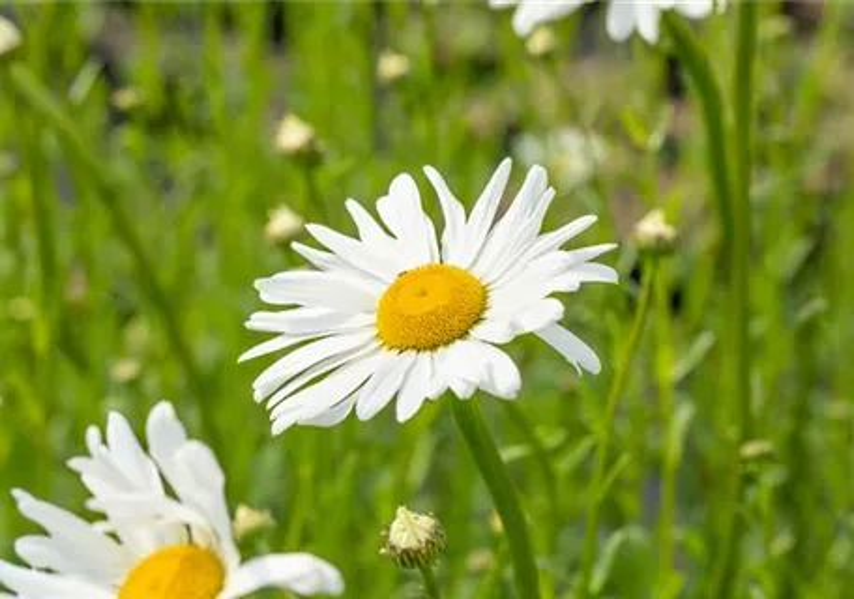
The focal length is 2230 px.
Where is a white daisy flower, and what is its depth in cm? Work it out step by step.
Pixel: (420, 306)
Endpoints: (240, 358), (611, 246)
Apparent size = √((611 − 240)² + (358 − 246)²) = 388 px
Real size ≈ 6.7 cm
Depth = focal length × real size / apparent size = 2230 × 6.7 / 388 = 38.5 cm
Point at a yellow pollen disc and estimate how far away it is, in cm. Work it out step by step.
Pixel: (429, 307)
Endpoints: (379, 328), (484, 287)
Apparent size = √((484 − 379)² + (328 − 287)²) = 113 px
Real size ≈ 1.9 cm
Depth = focal length × real size / apparent size = 2230 × 1.9 / 113 = 37.5 cm
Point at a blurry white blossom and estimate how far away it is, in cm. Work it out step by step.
Pixel: (564, 154)
Endpoints: (515, 146), (603, 160)
Apparent size = √((603 − 515)² + (160 − 146)²) = 89 px
Real size ≈ 3.1 cm
Depth = focal length × real size / apparent size = 2230 × 3.1 / 89 = 77.7 cm
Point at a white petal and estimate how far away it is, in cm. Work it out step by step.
Pixel: (308, 321)
Endpoints: (246, 324), (375, 319)
Apparent size = √((375 − 246)² + (324 − 319)²) = 129 px
Real size ≈ 2.3 cm
Depth = focal length × real size / apparent size = 2230 × 2.3 / 129 = 39.8 cm
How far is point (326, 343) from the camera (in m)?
0.384
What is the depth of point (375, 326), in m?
0.391
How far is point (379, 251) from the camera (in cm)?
40.5
